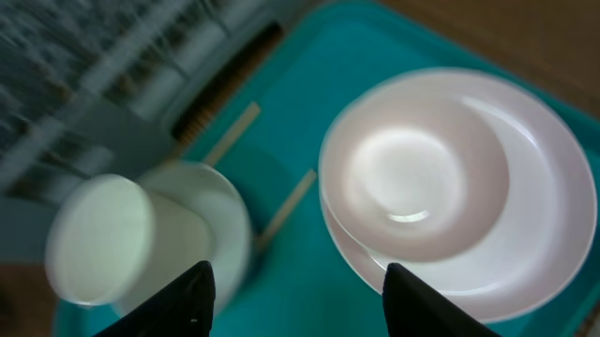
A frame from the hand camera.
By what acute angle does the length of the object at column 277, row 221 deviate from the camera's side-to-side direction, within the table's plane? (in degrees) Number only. 54
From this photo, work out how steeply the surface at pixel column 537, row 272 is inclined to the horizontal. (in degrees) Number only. 36
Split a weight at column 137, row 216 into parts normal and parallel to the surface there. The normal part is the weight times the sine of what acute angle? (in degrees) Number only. 68
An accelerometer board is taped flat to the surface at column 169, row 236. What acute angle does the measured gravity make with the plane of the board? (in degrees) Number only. 1
